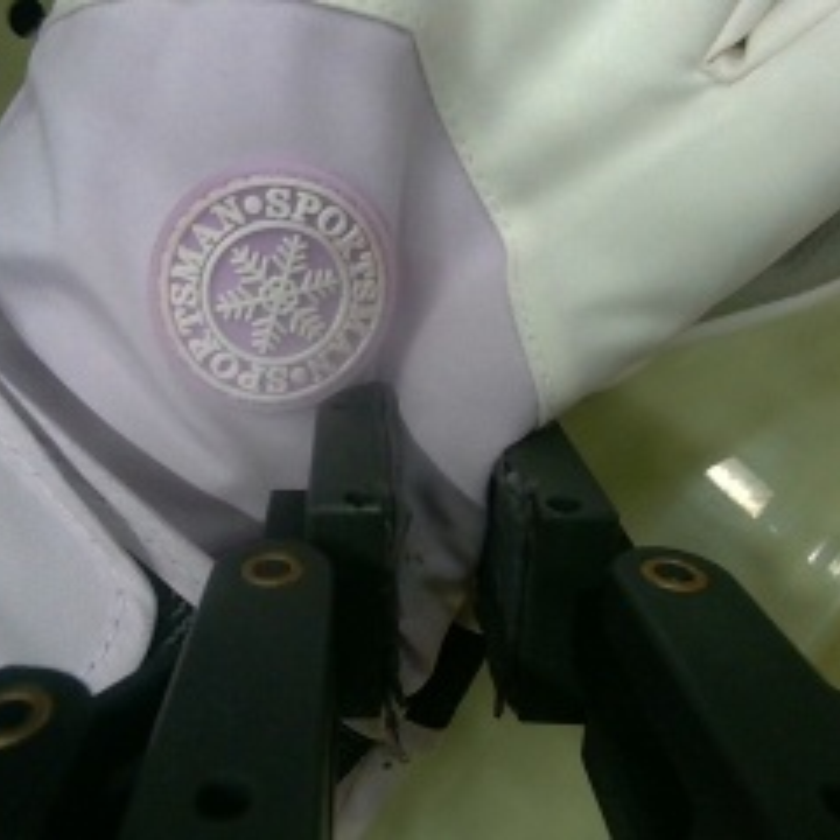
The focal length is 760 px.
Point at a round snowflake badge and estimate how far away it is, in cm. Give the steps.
Pixel: (271, 292)
Endpoints: (159, 287), (386, 287)
Span in the image = 386 - 159 = 227 px
True span ≈ 2.7 cm
Distance = focal length × true span / span in the image = 760 × 2.7 / 227 = 9.0 cm
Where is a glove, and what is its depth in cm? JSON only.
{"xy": [589, 141], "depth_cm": 8.9}
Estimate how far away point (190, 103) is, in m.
0.09
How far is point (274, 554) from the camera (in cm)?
7.2
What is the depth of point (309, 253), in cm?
8.9
